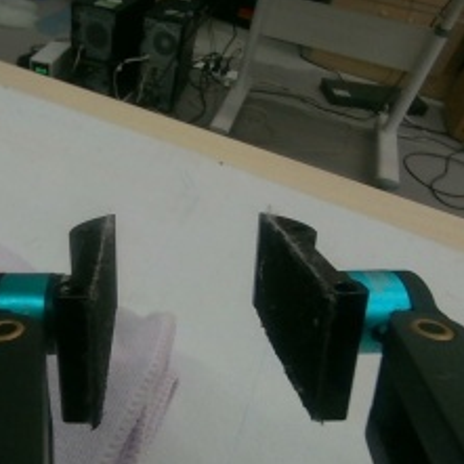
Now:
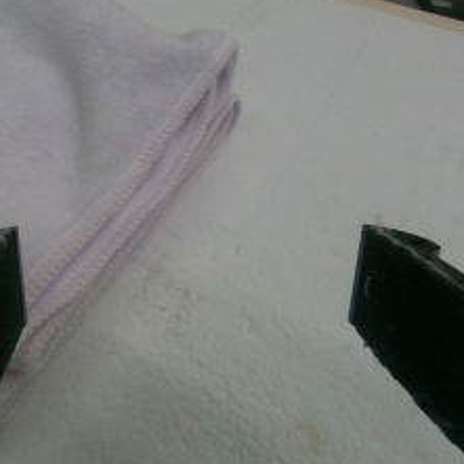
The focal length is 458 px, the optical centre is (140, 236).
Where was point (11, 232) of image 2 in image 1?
on the gripper
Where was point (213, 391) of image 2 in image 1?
out of view
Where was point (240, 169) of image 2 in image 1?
[184, 458]
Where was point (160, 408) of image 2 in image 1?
out of view
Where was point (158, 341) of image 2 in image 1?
out of view
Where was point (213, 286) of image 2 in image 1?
out of view
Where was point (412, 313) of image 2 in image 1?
on the gripper
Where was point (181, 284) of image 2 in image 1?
out of view
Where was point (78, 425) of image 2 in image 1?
out of view
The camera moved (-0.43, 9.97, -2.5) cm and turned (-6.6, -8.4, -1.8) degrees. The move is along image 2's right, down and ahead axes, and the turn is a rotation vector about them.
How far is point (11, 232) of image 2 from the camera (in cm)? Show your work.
Match in image 1: it moves with the camera, so can't triangulate
Estimated depth ≈ 8.8 cm
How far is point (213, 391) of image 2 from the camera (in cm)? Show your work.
Match in image 1: out of view, so can't triangulate
Estimated depth ≈ 14.4 cm
